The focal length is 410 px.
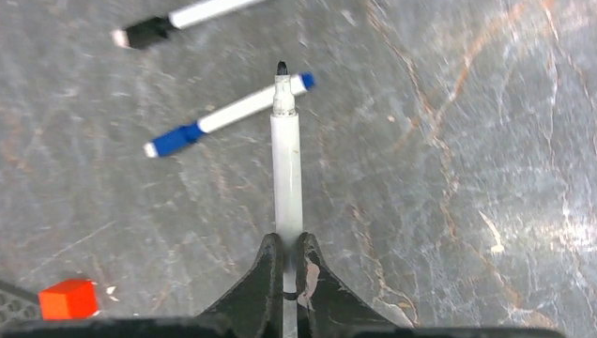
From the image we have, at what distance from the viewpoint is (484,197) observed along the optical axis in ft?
0.681

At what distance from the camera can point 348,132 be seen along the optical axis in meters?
0.225

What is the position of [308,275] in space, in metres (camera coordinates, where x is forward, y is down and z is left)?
(0.103, 0.027, -0.003)

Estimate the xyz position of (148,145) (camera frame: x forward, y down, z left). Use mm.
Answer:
(252, -14, 93)

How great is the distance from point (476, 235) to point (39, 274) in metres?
0.317

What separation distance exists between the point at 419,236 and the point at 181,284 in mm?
160

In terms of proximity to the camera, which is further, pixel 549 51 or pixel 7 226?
pixel 7 226

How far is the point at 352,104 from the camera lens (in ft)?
0.731

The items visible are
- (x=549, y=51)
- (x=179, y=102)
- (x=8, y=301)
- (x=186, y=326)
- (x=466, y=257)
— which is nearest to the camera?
(x=186, y=326)

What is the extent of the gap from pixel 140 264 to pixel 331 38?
19.7 centimetres

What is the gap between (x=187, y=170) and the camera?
259 mm

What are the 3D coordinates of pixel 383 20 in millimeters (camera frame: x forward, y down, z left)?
(213, -76, -44)

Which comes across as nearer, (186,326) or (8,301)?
(186,326)

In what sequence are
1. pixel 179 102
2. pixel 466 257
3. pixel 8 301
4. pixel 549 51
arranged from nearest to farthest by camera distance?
1. pixel 549 51
2. pixel 466 257
3. pixel 179 102
4. pixel 8 301

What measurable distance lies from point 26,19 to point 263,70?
18.1cm

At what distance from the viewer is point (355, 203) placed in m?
0.229

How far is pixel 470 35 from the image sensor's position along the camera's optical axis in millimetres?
202

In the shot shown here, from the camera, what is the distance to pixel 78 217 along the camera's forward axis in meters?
0.292

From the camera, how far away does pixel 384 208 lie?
22.4cm

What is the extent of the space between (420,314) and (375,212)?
0.064 m

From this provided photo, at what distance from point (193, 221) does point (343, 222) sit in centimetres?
9.9

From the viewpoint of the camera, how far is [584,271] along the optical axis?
197 millimetres

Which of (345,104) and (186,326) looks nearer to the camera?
(186,326)
